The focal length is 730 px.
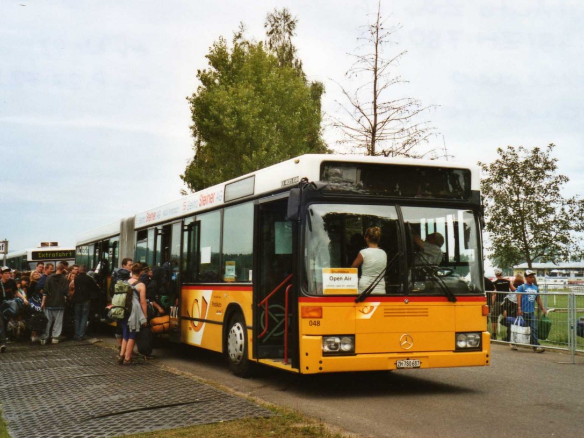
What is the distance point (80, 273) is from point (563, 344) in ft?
38.5

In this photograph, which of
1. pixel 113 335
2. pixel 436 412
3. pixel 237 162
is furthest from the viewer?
pixel 237 162

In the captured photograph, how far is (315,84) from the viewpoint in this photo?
45841 millimetres

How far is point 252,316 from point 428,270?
2633mm

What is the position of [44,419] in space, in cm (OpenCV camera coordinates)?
(-260, 212, 769)

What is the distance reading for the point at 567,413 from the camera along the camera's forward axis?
312 inches

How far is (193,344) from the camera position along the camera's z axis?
42.9 feet

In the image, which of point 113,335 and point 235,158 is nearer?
point 113,335

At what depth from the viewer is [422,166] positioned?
374 inches

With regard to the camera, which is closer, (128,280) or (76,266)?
(128,280)

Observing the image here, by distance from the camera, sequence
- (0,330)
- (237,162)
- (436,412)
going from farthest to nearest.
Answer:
(237,162), (0,330), (436,412)

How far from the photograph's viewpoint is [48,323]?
58.4 ft

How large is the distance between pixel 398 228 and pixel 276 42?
127 ft

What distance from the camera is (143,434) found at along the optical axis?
260 inches

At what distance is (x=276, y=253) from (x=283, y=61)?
36.5 metres

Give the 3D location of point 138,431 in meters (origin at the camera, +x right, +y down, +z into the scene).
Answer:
(-1.42, 1.97, 6.79)

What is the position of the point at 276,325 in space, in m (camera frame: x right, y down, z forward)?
(-0.21, 1.51, 10.29)

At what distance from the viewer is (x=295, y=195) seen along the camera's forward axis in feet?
29.1

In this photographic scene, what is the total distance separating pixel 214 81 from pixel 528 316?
24244 millimetres

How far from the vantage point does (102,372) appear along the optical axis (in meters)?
11.5

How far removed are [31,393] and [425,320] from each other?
17.1 ft

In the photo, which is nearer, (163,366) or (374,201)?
(374,201)

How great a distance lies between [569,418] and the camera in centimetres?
760
